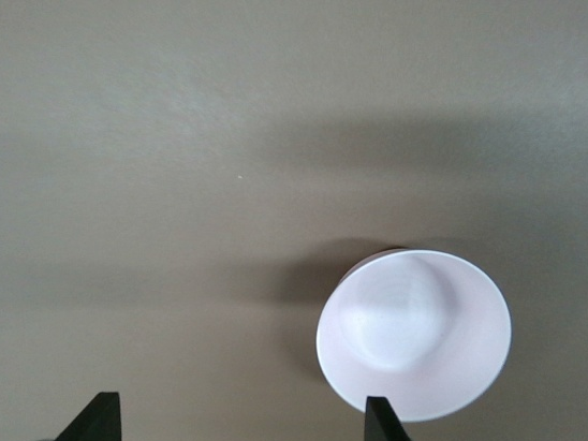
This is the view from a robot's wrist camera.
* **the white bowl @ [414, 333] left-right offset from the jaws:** right: 115 mm
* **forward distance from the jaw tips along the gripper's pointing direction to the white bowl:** 136 mm
